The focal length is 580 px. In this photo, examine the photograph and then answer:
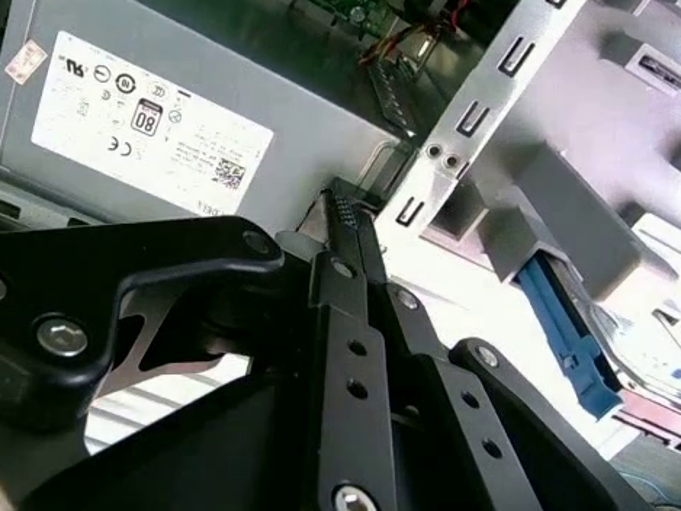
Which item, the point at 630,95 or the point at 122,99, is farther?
the point at 630,95

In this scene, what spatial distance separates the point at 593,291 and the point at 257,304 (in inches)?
7.80

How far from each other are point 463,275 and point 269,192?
244 millimetres

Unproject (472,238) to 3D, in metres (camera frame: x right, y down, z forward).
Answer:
(0.090, -0.011, 0.404)

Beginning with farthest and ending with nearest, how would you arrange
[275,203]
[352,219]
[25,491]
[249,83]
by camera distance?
[275,203] → [249,83] → [352,219] → [25,491]

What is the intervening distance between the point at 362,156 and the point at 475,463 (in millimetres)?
141

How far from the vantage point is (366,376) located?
0.090 meters

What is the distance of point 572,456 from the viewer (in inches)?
3.94

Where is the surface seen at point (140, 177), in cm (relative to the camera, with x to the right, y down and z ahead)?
(-7.3, -2.9, 20.7)

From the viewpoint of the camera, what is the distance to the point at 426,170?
7.73 inches

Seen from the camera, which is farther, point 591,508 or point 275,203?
point 275,203

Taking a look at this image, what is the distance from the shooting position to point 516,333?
17.85 inches

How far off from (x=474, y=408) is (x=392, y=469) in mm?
26

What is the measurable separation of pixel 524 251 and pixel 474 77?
205 mm

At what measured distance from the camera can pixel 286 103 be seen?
0.642ft

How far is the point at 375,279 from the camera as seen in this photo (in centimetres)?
13.1

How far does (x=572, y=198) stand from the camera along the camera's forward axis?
0.317 m

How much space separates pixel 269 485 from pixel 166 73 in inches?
6.11

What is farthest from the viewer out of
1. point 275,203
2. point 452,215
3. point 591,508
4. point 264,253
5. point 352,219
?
point 452,215

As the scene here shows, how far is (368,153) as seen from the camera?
206 mm

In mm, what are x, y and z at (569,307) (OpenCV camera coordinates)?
(126, 29, 326)

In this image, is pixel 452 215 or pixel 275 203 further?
pixel 452 215

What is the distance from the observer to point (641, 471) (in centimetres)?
171.0
